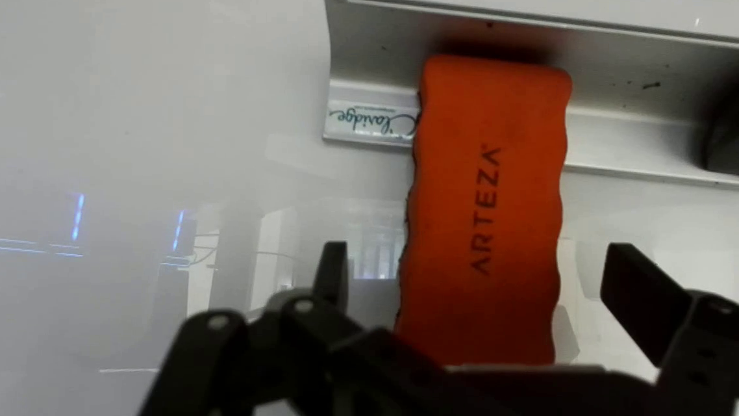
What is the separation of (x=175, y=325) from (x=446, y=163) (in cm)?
12.8

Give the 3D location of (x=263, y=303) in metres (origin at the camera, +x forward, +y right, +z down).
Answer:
(0.199, -0.044, 0.040)

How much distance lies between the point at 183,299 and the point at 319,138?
87 mm

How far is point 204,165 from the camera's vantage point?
0.671 feet

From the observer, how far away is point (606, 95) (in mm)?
187

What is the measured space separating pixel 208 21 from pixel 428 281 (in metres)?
0.150

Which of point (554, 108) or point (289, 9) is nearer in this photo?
point (554, 108)

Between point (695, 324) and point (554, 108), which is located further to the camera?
point (554, 108)

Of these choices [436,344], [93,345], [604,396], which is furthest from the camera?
[93,345]

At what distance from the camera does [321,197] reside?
203mm

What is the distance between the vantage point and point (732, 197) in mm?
204

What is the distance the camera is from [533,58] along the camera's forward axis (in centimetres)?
16.9

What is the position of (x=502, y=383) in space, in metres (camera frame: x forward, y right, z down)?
(0.092, 0.026, 0.034)

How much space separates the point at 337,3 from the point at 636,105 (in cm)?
12.8

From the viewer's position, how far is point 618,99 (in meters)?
0.190

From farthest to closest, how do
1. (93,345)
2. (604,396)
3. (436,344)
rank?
(93,345)
(436,344)
(604,396)

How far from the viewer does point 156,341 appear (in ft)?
0.645

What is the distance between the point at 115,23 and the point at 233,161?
8.2cm

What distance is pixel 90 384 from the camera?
0.194m

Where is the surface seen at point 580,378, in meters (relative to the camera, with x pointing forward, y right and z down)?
(0.093, 0.042, 0.034)

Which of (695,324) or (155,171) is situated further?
(155,171)

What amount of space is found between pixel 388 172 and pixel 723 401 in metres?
0.145

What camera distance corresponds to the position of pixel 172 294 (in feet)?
0.652
